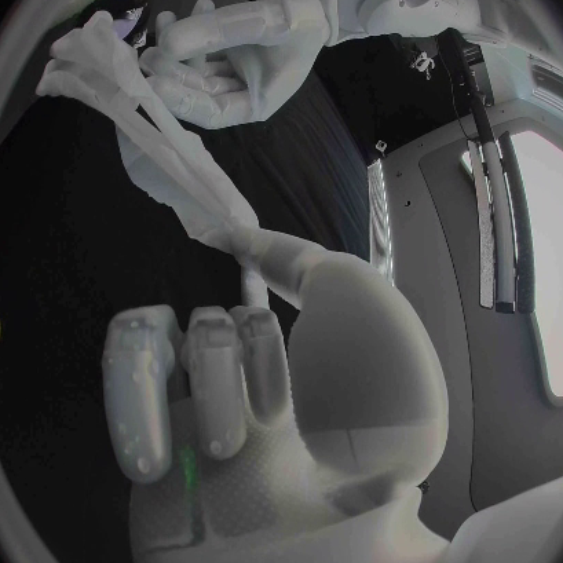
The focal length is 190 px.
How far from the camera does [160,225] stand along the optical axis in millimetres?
458

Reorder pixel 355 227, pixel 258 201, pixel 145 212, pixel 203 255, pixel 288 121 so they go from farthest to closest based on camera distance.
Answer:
pixel 355 227 → pixel 288 121 → pixel 258 201 → pixel 203 255 → pixel 145 212

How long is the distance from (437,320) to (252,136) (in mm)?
1525

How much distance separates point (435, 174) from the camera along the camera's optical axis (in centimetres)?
151.0

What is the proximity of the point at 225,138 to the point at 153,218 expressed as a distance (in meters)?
0.450

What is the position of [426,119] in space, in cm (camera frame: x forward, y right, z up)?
(168.6, 193.0, 180.1)

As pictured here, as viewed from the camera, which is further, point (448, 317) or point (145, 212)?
point (448, 317)

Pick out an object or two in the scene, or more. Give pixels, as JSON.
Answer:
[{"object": "mask", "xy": [185, 187]}]

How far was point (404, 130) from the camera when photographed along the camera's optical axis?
6.407ft

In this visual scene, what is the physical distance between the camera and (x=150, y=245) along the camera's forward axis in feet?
1.413

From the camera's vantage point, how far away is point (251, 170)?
79.2 centimetres

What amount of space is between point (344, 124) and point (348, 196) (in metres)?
1.188

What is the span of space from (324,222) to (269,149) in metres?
0.532

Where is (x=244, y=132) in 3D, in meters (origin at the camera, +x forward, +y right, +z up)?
(0.789, -0.184, 0.579)

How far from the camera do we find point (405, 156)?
200.3cm

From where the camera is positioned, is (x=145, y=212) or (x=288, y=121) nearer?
(x=145, y=212)

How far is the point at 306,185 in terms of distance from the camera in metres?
1.124

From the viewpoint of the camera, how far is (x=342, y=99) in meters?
1.973
